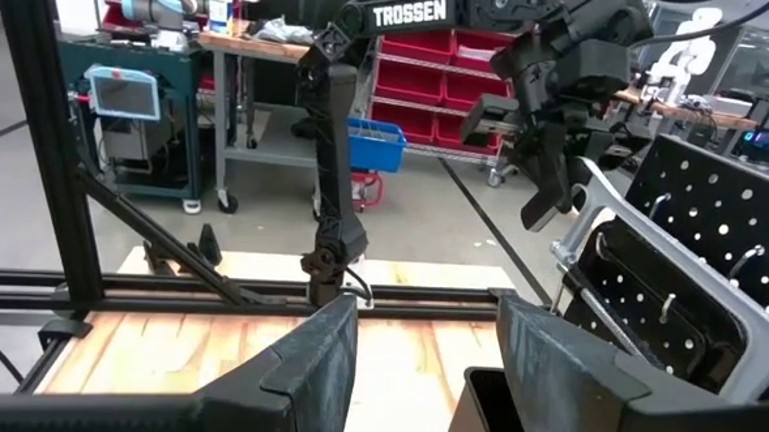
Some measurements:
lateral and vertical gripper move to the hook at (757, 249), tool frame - right: 8.5 in, down: 1.6 in
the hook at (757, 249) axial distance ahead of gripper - 5.5 in
